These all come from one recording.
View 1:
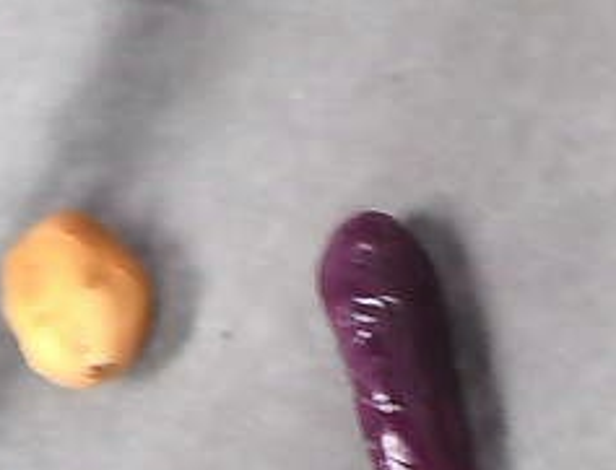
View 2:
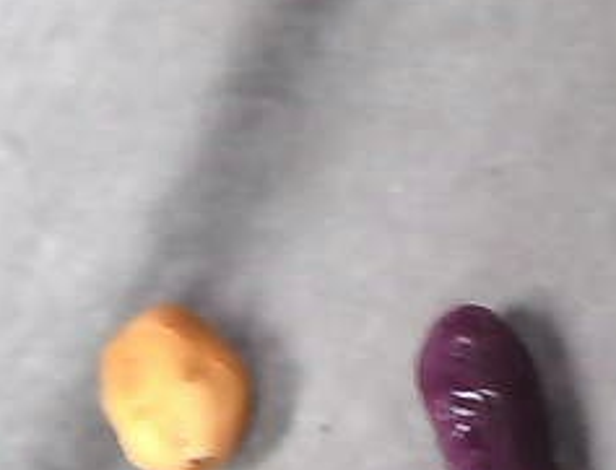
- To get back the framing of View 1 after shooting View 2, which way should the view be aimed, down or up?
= down
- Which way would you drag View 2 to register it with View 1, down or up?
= up
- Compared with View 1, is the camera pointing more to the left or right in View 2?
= left
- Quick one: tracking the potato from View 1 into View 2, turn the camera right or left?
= right
